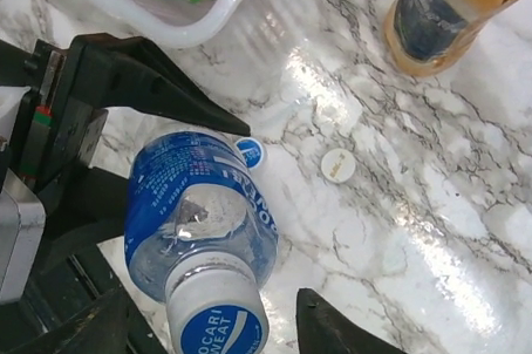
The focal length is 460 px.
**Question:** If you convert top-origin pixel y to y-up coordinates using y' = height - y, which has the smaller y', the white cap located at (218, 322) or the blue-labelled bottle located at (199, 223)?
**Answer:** the white cap

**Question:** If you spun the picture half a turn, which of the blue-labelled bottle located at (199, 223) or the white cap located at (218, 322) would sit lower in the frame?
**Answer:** the blue-labelled bottle

